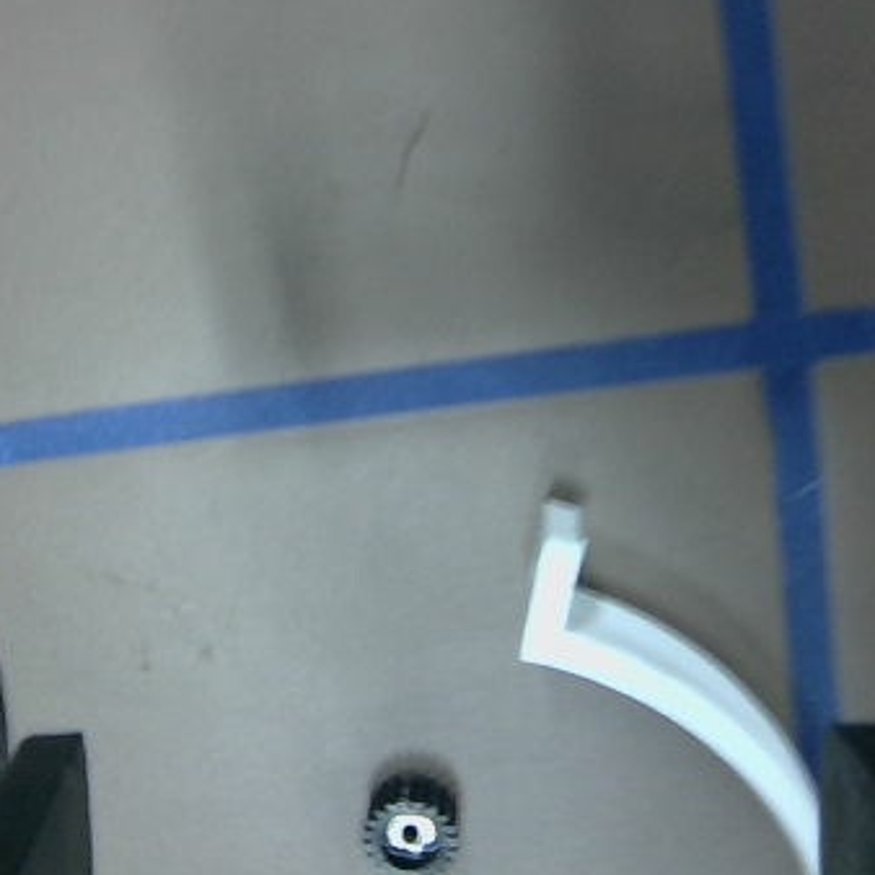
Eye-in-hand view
In the eye-in-hand camera, the up/down gap between the gripper's aim and the small black toothed gear located at (412, 834) is 7.2 centimetres down.
From the viewpoint of this photo, the small black toothed gear located at (412, 834) is 27.4 centimetres away.
